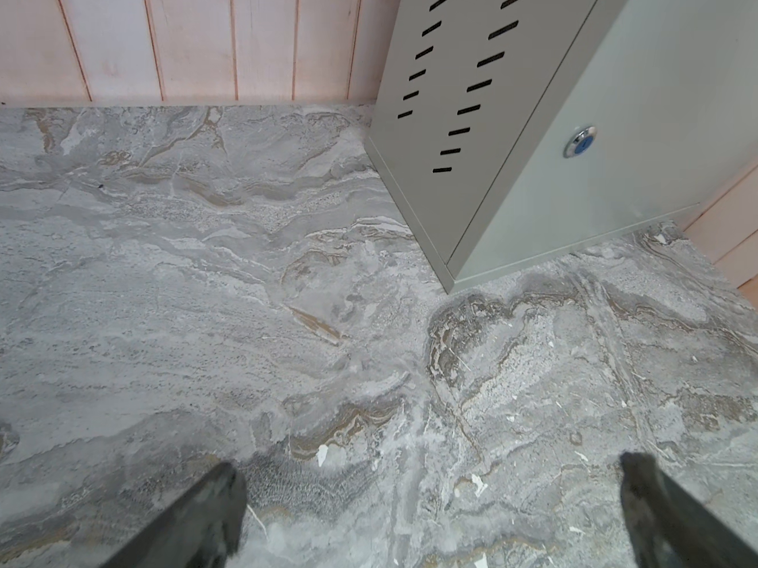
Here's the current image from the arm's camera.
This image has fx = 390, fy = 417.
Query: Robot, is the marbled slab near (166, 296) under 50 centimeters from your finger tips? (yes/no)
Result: yes
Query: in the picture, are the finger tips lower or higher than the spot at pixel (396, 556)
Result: higher
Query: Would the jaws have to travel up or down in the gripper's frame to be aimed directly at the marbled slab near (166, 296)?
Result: down
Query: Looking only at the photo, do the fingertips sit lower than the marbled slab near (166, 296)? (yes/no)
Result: yes
